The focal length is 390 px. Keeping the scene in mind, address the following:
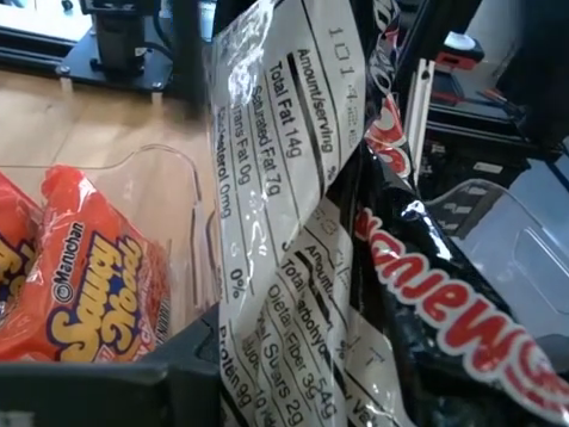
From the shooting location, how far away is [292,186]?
0.069 m

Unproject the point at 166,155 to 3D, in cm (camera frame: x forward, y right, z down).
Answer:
(42.1, -12.9, -6.3)

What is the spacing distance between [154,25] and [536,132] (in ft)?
1.833

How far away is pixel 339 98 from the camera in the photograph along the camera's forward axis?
67mm

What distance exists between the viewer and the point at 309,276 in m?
0.068

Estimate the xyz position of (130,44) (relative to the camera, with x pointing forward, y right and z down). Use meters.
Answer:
(0.466, -0.187, -0.205)

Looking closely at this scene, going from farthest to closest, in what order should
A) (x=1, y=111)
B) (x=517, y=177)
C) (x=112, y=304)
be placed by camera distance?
(x=517, y=177)
(x=1, y=111)
(x=112, y=304)

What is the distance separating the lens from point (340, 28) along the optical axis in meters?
0.068

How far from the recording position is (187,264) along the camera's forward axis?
1.105 ft

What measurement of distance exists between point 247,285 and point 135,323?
180 mm

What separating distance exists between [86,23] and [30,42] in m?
0.095

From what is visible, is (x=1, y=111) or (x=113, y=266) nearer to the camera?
(x=113, y=266)

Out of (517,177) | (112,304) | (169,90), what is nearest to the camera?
(112,304)

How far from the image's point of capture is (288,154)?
0.070 metres

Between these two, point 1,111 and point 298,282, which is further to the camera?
point 1,111

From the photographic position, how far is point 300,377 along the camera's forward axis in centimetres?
6.4

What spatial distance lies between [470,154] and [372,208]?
57.8cm

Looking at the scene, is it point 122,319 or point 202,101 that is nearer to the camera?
point 122,319

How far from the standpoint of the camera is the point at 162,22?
465mm

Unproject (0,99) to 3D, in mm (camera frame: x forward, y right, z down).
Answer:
(435, -324, -130)

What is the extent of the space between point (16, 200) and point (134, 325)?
0.099 meters

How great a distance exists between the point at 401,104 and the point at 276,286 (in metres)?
0.487

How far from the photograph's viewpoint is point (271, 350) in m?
0.067
